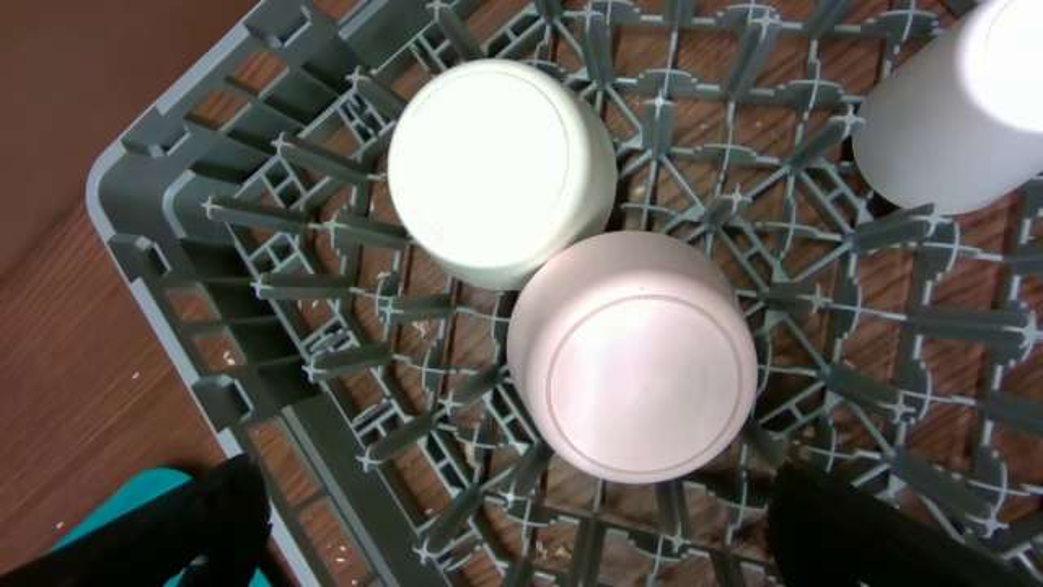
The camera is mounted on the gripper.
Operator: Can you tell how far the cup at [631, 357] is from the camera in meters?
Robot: 0.217
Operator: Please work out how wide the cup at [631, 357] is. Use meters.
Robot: 0.099
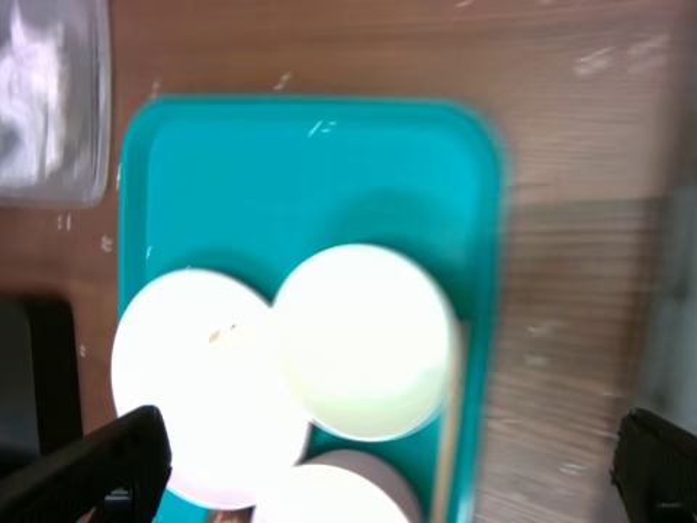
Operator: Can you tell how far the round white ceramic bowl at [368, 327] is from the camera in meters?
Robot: 0.281
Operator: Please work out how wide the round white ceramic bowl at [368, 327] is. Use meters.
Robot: 0.114
